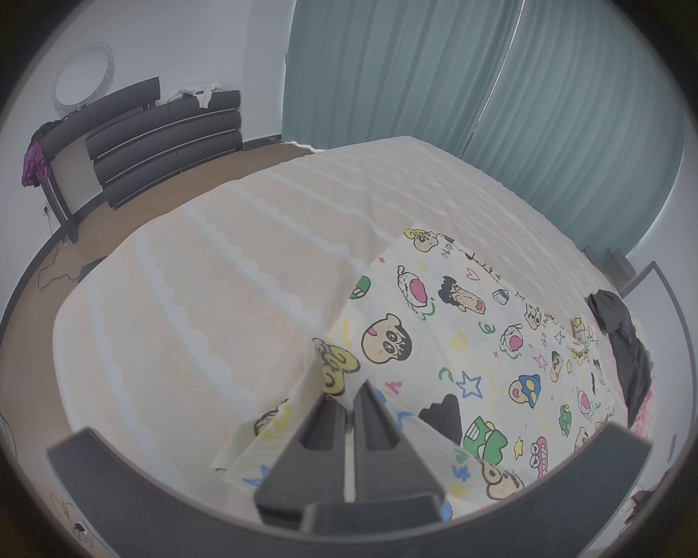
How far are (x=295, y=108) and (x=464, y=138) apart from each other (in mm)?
1550

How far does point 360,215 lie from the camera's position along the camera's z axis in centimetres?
26.0

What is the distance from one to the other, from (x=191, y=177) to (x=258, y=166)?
52.4 cm

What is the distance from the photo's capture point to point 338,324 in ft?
0.48

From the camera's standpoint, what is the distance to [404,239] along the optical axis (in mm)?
238

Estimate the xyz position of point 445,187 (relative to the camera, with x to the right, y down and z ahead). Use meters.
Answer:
(0.254, -0.239, 0.431)

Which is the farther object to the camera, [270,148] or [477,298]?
[270,148]

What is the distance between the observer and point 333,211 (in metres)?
0.25

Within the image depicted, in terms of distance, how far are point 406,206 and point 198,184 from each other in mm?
1388

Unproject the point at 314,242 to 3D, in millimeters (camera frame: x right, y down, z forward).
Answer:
(-38, -41, 207)

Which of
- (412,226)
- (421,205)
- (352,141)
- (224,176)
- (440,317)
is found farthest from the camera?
(352,141)

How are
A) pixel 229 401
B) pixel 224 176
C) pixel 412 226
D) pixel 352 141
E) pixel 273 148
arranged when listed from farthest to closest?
pixel 273 148 → pixel 352 141 → pixel 224 176 → pixel 412 226 → pixel 229 401

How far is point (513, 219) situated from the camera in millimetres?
456

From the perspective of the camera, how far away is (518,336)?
177 millimetres

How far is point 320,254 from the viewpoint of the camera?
0.20 m

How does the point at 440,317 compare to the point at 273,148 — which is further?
the point at 273,148

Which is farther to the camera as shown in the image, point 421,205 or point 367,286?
point 421,205

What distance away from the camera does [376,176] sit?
0.37 m

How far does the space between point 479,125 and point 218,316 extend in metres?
1.57

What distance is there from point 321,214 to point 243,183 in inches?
6.21

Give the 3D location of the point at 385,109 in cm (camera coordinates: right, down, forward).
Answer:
(28.1, -128.5, 111.1)

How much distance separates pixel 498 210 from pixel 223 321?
678 millimetres

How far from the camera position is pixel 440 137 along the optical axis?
1050 millimetres
